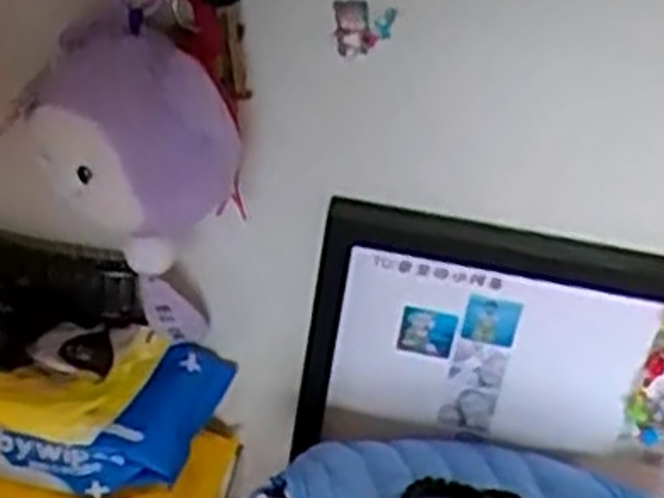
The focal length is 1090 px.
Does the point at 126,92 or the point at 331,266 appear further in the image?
the point at 331,266

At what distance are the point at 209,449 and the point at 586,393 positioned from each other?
209 millimetres

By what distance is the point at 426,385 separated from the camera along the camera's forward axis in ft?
1.996

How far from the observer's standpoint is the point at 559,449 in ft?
2.037

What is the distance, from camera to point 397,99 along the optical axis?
593 mm

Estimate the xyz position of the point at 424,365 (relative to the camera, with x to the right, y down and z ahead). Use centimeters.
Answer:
(5.0, 6.4, 60.1)

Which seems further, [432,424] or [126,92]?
[432,424]

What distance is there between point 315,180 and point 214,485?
179mm

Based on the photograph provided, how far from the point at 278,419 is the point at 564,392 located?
173mm

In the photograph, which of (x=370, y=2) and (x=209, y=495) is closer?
(x=370, y=2)

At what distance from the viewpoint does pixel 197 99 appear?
1.485ft

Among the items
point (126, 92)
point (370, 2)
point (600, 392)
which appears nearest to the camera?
point (126, 92)

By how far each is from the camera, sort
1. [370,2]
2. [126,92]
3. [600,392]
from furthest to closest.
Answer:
[600,392], [370,2], [126,92]

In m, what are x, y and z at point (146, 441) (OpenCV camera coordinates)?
(-0.095, 0.099, 0.552)

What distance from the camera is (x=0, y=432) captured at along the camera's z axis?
1.747ft

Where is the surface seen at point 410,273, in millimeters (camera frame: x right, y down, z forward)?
(41, 13, 572)

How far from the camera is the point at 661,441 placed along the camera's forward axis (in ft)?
1.940

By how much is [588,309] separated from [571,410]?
0.237ft

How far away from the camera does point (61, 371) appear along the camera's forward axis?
537 mm

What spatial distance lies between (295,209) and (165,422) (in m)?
0.139

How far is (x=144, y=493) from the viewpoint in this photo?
558mm

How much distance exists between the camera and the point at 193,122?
45.9 cm

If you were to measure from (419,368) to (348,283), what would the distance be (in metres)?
0.068
